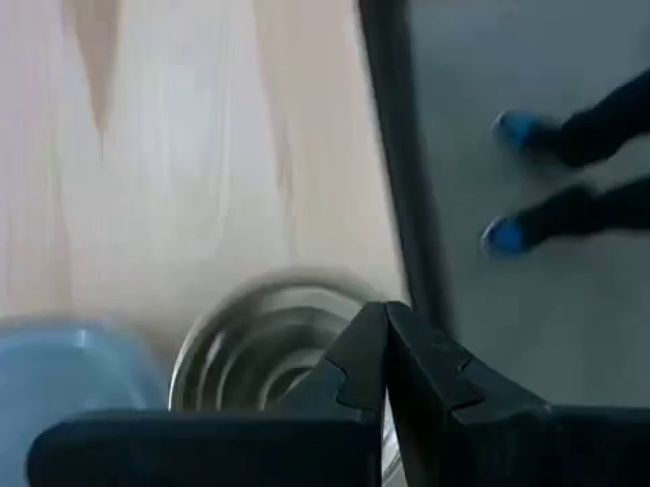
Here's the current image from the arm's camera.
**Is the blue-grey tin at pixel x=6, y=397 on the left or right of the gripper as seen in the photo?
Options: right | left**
left

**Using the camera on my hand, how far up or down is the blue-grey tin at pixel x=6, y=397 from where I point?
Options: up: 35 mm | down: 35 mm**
down: 35 mm

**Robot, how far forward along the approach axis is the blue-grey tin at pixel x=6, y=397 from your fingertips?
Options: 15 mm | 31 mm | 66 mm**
15 mm

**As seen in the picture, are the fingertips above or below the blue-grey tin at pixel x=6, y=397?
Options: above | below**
above

